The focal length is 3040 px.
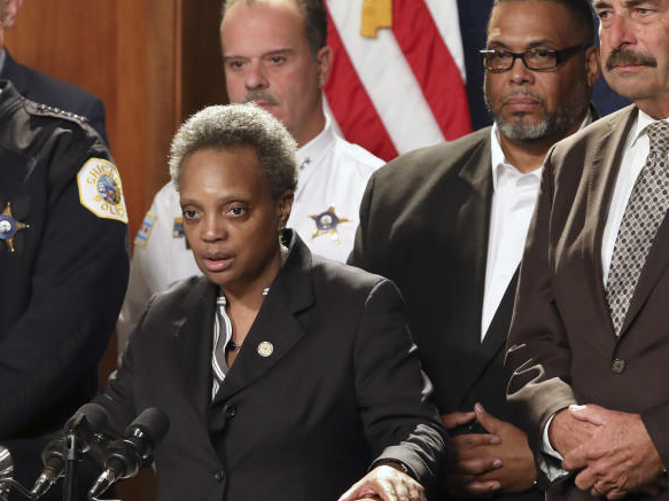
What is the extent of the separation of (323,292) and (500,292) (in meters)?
1.06

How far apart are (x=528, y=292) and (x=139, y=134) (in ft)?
11.2

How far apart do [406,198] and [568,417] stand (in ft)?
5.65

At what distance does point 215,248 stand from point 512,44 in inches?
62.7

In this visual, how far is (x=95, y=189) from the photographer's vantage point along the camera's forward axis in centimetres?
679

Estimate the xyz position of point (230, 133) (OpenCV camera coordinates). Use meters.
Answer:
(-0.19, -0.22, 5.59)

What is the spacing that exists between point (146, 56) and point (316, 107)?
119 cm

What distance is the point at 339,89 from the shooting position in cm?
943

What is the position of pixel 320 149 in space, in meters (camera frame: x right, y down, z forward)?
(-0.04, -0.26, 7.91)

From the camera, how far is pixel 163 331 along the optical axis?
5627mm

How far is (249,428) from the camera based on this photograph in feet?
17.6

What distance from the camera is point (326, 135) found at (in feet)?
26.1

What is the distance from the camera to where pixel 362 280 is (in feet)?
18.4

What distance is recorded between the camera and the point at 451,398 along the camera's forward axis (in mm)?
6417

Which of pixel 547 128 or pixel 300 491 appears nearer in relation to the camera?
pixel 300 491

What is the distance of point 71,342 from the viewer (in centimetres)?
644

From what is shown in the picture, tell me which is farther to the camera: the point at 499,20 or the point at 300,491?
the point at 499,20

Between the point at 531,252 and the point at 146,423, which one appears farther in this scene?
the point at 531,252

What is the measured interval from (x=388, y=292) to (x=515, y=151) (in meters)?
1.39

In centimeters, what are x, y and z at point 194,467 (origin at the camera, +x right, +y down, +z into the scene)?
(-25, 38, 535)

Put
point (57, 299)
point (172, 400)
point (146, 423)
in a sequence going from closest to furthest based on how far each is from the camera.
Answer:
point (146, 423) → point (172, 400) → point (57, 299)

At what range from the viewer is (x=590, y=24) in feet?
23.0

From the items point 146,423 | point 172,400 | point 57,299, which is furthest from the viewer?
point 57,299
